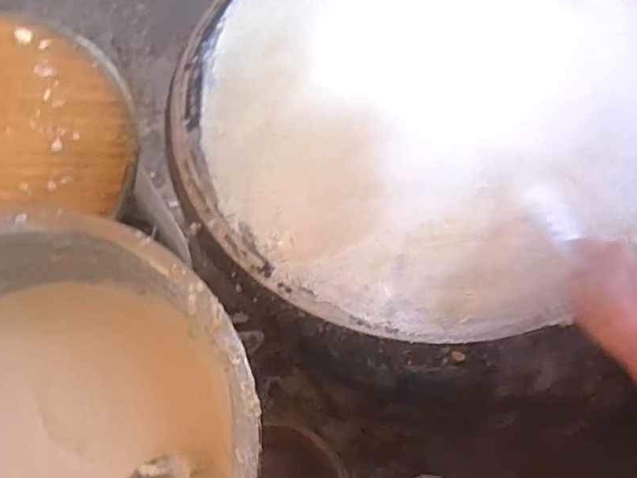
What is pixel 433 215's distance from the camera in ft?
2.15

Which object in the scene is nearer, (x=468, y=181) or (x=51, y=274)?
(x=468, y=181)

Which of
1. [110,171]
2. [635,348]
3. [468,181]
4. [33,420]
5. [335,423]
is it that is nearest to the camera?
[635,348]

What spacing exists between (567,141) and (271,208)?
349 mm

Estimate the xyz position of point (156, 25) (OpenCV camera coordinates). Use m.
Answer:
(-0.476, -0.634, 1.830)

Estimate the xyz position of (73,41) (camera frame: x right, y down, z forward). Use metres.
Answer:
(-0.415, -0.337, 1.065)

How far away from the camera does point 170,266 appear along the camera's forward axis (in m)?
0.68

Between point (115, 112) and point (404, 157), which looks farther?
point (115, 112)

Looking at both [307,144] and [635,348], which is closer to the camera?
[635,348]

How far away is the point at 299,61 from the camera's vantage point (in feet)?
2.45

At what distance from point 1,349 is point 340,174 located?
1.591 ft

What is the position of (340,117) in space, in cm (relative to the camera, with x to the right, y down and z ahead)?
(2.8, -14.4, 70.7)

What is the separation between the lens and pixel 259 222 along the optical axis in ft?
2.20

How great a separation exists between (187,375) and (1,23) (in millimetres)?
738

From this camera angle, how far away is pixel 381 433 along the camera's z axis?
1268mm

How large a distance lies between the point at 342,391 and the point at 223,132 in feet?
2.39

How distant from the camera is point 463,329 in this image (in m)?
0.61

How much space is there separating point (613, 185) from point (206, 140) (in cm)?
48.2

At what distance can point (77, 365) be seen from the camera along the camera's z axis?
0.76m

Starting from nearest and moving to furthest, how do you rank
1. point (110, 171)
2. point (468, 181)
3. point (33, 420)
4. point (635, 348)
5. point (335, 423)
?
1. point (635, 348)
2. point (468, 181)
3. point (33, 420)
4. point (110, 171)
5. point (335, 423)

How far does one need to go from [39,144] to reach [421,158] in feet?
2.05

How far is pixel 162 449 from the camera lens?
0.71 metres

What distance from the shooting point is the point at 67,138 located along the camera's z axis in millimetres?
965
